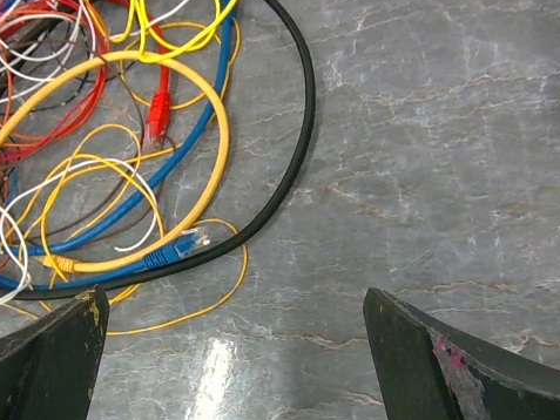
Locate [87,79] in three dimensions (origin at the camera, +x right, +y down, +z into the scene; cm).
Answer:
(-14.7, -10.0, 34.4)

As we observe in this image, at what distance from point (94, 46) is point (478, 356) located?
33.0 cm

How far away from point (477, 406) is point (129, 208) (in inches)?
9.47

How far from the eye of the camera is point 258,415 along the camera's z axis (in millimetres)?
236

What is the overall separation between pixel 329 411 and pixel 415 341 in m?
0.141

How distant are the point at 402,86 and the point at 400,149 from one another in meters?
0.043

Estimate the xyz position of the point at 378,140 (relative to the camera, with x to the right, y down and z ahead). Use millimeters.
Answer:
(58, -41, 282)

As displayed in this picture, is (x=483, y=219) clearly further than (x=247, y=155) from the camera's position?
No

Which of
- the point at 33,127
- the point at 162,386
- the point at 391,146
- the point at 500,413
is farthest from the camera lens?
the point at 33,127

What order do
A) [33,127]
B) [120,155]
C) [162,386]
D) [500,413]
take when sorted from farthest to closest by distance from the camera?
1. [33,127]
2. [120,155]
3. [162,386]
4. [500,413]

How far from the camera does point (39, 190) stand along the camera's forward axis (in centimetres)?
30.7

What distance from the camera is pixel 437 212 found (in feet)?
0.851

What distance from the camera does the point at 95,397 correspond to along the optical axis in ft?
0.835

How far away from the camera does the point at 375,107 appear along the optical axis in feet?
0.954

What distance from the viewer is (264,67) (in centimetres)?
31.8

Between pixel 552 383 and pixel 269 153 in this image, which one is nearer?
pixel 552 383

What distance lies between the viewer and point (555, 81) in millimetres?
275

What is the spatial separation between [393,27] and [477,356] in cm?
26.4

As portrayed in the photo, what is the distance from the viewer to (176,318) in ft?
0.864

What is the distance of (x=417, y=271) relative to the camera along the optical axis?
0.250 meters

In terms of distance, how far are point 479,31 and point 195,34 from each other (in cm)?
18.9

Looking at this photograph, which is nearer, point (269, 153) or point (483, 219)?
point (483, 219)

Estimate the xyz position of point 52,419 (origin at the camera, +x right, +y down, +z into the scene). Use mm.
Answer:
(-53, 49, 99)
